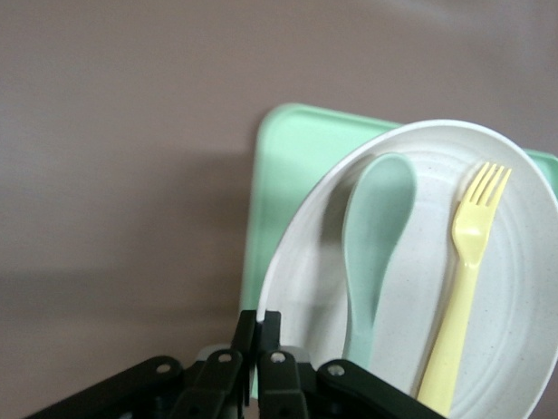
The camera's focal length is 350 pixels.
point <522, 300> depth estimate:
0.211 m
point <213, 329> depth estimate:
0.305 m
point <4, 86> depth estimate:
0.248 m
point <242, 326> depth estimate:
0.145 m
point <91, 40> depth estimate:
0.262 m
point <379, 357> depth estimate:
0.196 m
